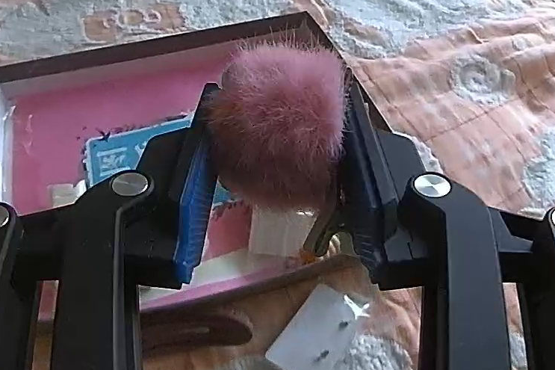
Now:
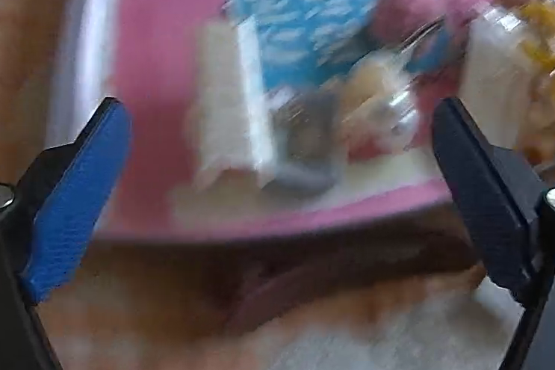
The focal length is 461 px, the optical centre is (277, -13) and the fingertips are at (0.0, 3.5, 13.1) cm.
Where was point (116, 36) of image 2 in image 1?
[10, 193]
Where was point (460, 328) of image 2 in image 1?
out of view
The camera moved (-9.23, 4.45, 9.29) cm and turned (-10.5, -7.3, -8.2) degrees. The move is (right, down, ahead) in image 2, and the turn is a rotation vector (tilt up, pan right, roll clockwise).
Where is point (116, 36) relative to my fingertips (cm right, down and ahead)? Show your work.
Match in image 1: (10, 193)
Lens distortion: too large to triangulate
Depth by eye ≈ 24.0 cm
Right of the camera ≈ -8.7 cm
Down from the camera ≈ 2.6 cm
From the fingertips = (right, down, depth) - fingertips = (-8.7, 2.6, 24.0) - (0.0, 3.5, 13.1) = (-8.7, -0.9, 10.9) cm
Is that point where the fingertips would close? no
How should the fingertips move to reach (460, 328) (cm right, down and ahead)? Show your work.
Match in image 1: out of view, so can't triangulate
Depth by eye ≈ 14.9 cm
Right of the camera ≈ 8.1 cm
Down from the camera ≈ 15.0 cm
From the fingertips = (right, down, depth) - fingertips = (8.1, 15.0, 14.9) - (0.0, 3.5, 13.1) = (8.1, 11.5, 1.8) cm
Is that point where the fingertips would close? no
